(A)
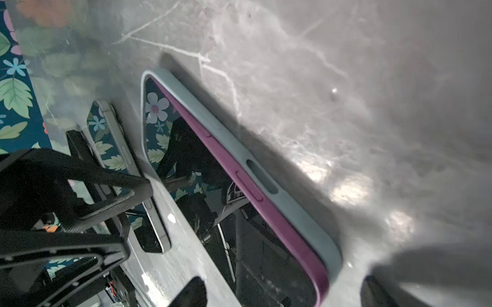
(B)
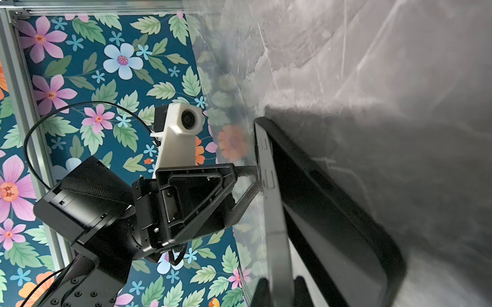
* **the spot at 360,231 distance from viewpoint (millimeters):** 97
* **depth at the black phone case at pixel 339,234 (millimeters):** 115
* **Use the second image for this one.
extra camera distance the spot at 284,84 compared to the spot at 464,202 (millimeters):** 98
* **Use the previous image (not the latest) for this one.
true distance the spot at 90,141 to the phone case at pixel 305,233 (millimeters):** 328
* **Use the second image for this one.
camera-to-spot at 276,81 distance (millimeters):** 168
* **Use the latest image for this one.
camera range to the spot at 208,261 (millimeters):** 711
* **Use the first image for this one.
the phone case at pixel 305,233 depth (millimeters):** 100
